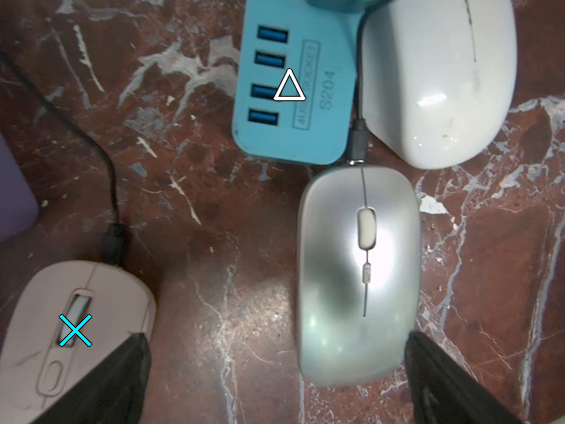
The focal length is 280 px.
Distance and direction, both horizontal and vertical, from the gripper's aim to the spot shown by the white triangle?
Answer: Right by 6 mm, up by 72 mm
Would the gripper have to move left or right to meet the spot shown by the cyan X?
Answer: Left
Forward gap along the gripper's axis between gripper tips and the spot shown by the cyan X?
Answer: 18 mm
